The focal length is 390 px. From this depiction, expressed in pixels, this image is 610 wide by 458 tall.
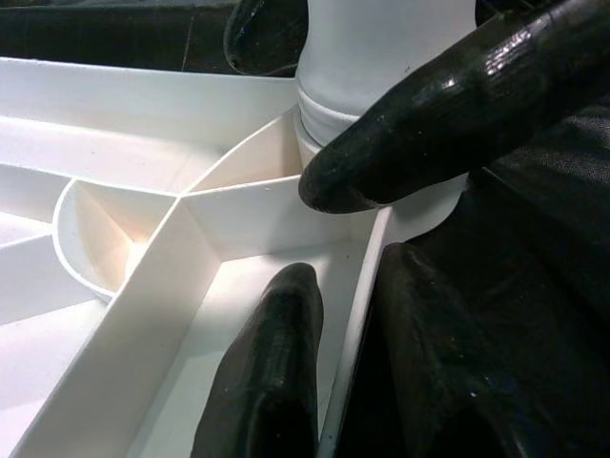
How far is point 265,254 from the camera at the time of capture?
0.476 feet

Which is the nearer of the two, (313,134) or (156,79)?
(313,134)

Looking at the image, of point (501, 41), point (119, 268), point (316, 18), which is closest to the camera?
point (501, 41)

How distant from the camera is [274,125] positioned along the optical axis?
0.146 m

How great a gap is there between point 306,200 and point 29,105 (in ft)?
0.721

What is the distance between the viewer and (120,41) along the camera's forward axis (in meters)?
0.244

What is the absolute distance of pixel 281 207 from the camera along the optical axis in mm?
130

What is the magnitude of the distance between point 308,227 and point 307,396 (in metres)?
0.077

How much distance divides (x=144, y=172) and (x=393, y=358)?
0.164 m

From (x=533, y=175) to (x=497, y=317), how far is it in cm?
5.7

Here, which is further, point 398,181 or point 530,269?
point 530,269

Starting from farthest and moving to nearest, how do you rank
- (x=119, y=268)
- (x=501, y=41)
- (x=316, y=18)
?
(x=119, y=268) > (x=316, y=18) > (x=501, y=41)

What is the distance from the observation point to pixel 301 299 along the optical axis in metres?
0.076

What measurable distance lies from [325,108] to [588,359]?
92 mm

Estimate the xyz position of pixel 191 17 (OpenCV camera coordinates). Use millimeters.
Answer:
(-75, -135, 248)

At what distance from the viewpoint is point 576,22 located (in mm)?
62

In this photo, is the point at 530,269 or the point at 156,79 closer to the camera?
the point at 530,269

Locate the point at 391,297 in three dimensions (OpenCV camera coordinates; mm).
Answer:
(17, 14, 80)

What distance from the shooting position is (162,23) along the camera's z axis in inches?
9.78

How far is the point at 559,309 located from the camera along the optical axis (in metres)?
0.103

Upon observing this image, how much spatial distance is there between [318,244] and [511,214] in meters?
0.065

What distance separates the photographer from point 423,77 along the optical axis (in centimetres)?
7.1

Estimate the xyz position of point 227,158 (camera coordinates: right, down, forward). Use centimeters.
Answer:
(-3.0, -2.6, 14.5)
